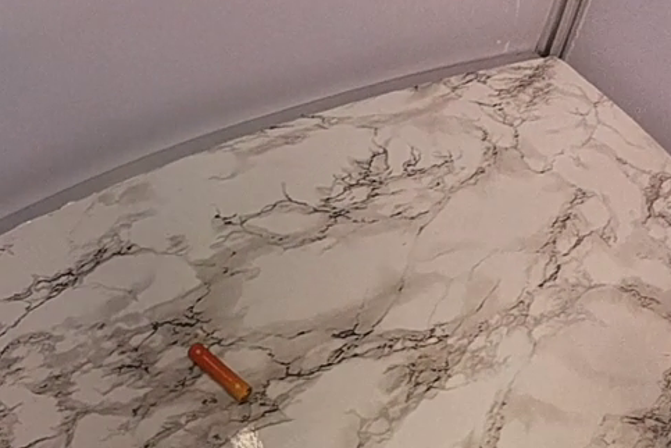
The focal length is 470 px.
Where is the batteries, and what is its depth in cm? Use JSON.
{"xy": [220, 373], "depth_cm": 25.6}
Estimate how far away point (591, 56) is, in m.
0.447
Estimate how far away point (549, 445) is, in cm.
23.1
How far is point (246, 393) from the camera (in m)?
0.251
